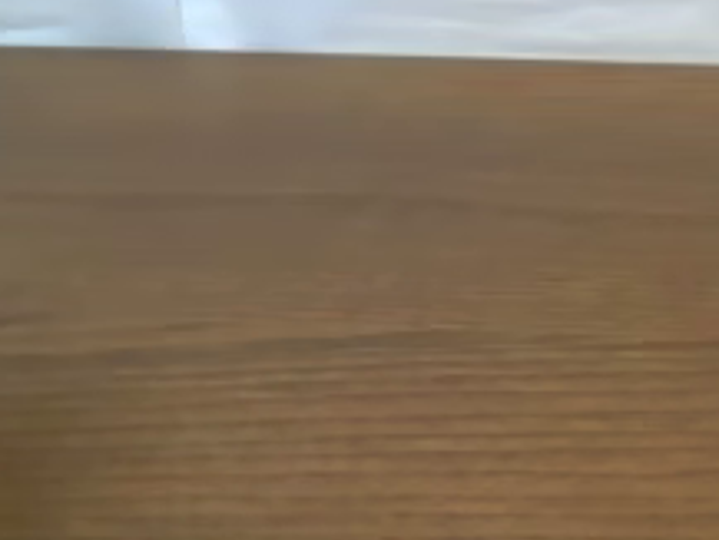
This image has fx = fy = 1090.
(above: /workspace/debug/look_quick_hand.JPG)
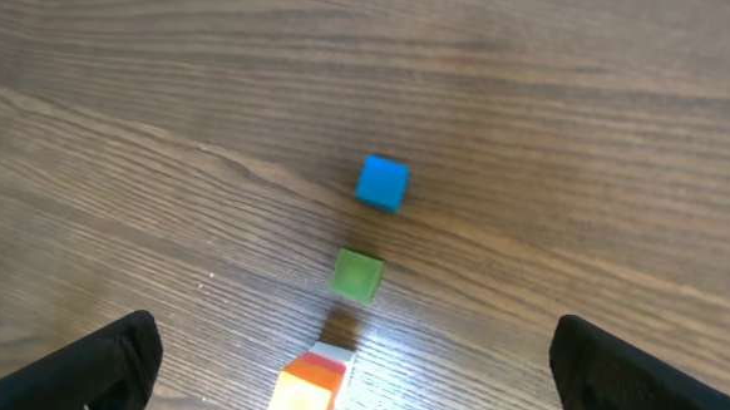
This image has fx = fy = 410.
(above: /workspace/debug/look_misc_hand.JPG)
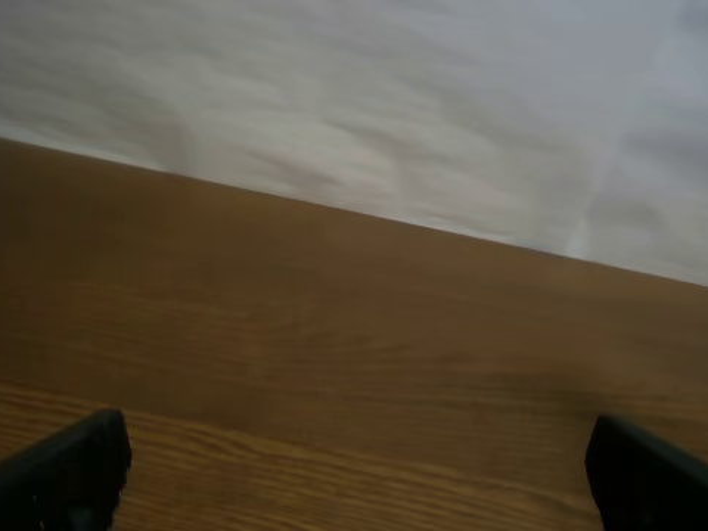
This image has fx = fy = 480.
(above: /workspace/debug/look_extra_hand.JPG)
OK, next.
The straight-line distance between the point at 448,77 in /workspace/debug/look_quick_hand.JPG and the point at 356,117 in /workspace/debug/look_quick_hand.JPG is 68 millimetres.
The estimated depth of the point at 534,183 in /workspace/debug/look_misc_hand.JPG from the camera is 264 millimetres.
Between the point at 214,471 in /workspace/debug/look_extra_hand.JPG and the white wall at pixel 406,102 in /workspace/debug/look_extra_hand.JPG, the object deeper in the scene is the white wall at pixel 406,102 in /workspace/debug/look_extra_hand.JPG.
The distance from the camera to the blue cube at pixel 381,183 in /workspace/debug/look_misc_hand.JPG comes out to 245 millimetres.
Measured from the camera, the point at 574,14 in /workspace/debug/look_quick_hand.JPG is 605 millimetres away.
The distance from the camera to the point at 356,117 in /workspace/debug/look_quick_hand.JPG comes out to 569 millimetres.
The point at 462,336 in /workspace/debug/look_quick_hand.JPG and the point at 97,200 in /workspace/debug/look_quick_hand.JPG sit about 197 millimetres from each other.
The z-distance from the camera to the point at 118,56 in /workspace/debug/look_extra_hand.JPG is 567 millimetres.
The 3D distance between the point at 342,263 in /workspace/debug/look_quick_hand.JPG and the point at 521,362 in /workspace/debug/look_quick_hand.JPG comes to 99 millimetres.
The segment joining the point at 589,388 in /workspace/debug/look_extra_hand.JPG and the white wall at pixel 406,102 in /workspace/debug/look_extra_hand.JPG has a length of 369 millimetres.
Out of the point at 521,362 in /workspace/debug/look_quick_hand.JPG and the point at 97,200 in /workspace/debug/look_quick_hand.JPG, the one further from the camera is the point at 97,200 in /workspace/debug/look_quick_hand.JPG.
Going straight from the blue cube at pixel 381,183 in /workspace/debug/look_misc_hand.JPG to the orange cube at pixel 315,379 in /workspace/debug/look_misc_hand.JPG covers 114 millimetres.
